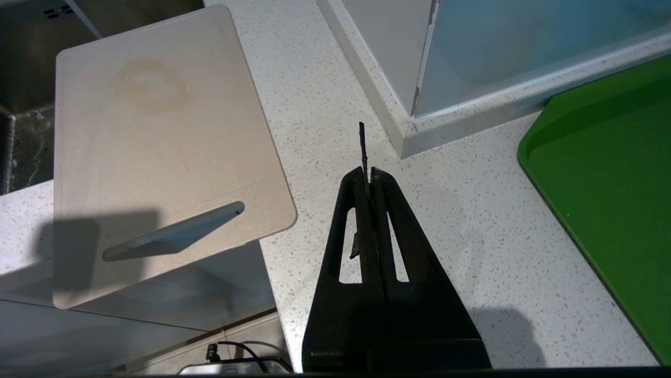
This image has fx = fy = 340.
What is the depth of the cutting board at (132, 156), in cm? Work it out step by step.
Physical span ≈ 24.6 cm
Endpoints: (54, 183), (262, 113)
Span in the image = √((262 - 54)² + (183 - 113)²) = 219 px
Depth = focal length × physical span / span in the image = 340 × 24.6 / 219 = 38.2 cm
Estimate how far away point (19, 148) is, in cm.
72.9
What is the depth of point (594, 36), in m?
0.337
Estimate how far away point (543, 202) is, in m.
0.348
